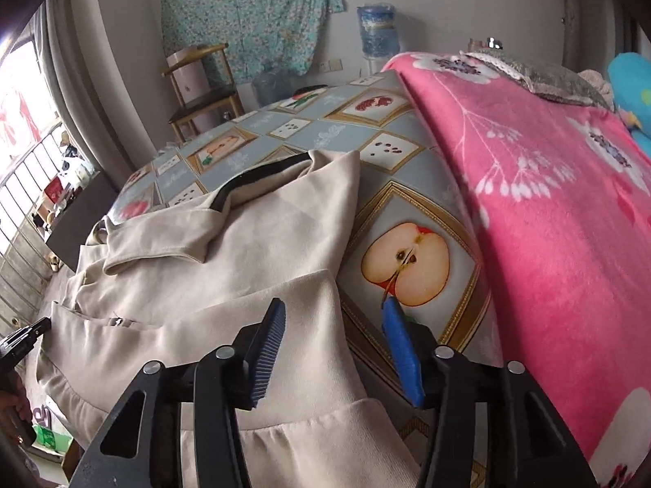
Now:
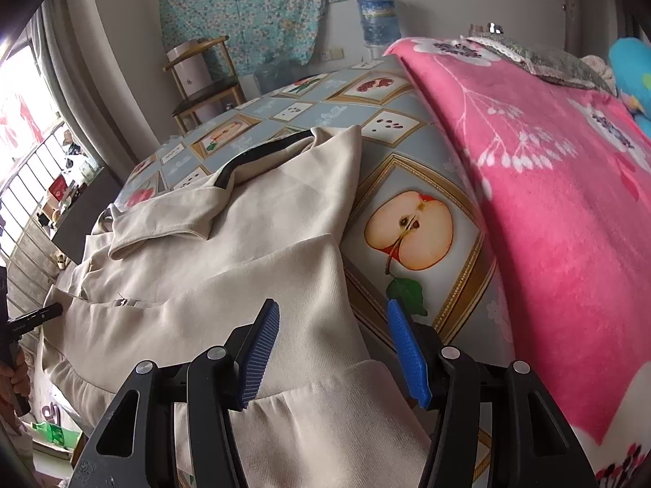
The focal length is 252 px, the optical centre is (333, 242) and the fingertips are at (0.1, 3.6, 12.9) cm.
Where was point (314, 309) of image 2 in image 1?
[312, 346]
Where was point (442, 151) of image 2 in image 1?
[440, 179]
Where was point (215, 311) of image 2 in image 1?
[213, 340]
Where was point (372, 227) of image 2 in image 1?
[369, 259]
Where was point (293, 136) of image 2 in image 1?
[290, 159]
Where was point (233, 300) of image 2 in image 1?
[230, 330]
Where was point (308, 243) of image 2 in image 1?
[305, 279]
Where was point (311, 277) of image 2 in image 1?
[309, 313]
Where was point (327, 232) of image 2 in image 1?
[325, 268]
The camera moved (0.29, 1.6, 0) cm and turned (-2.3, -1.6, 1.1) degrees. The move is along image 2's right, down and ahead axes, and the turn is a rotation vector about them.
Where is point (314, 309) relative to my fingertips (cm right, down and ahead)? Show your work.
Same point in image 1: (312, 346)
Lens distortion: too large to triangulate
Depth by eye ~ 13.3 cm
Right of the camera = (x - centre x) * depth / focal length = (314 - 333) * 13.3 / 252 = -1.0 cm
Down from the camera = (y - centre y) * depth / focal length = (309 - 242) * 13.3 / 252 = 3.5 cm
From the fingertips = (right, down, depth) - fingertips = (-1.0, 3.5, 13.3) - (0.1, 3.6, 12.9) = (-1.1, -0.1, 0.4) cm
Between the fingers? yes
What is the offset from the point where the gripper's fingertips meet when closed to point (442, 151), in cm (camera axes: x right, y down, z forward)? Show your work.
Same point in image 1: (440, 179)
Lens distortion: too large to triangulate
Depth by eye ~ 21.7 cm
Right of the camera ~ 10.5 cm
Down from the camera ~ -8.8 cm
From the fingertips = (right, down, depth) - fingertips = (10.5, -8.8, 21.7) - (0.1, 3.6, 12.9) = (10.4, -12.4, 8.8) cm
Between the fingers? no
